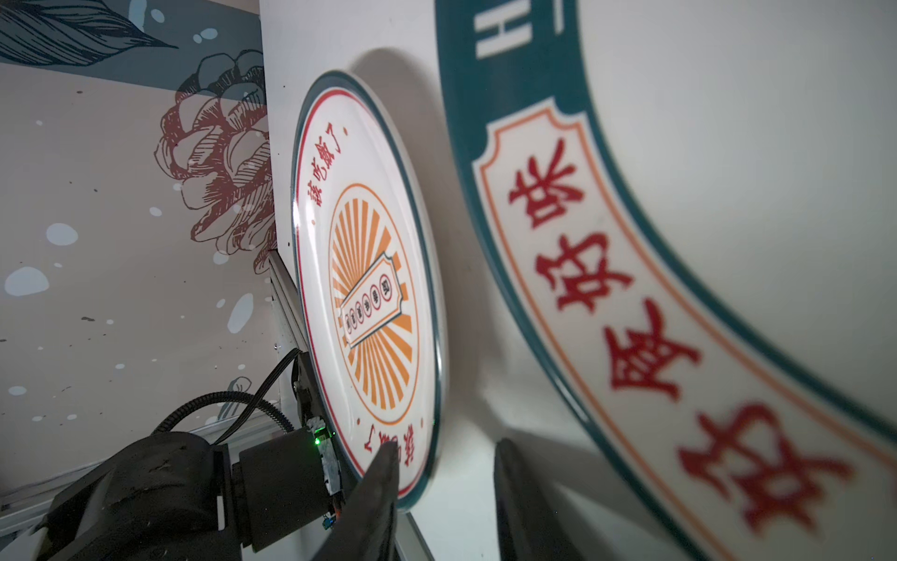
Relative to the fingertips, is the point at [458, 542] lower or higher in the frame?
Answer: lower
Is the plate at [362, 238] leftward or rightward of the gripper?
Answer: left
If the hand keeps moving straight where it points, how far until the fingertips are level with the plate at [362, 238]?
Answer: 79 mm
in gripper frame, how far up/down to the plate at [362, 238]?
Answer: up 35 mm
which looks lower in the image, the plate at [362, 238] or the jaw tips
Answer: the jaw tips
